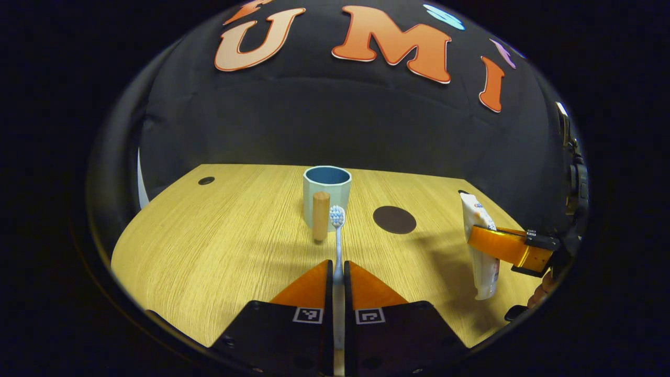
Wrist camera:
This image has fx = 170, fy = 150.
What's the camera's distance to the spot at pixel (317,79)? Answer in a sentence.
The camera's distance to the spot at pixel (317,79) comes out to 0.360 m.
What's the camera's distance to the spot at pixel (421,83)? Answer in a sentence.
The camera's distance to the spot at pixel (421,83) comes out to 0.351 m.
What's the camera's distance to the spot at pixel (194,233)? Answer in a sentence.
The camera's distance to the spot at pixel (194,233) comes out to 0.221 m.
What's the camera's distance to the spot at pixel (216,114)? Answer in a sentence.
The camera's distance to the spot at pixel (216,114) comes out to 0.395 m.
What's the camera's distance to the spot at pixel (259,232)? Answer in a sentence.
The camera's distance to the spot at pixel (259,232) comes out to 0.257 m.
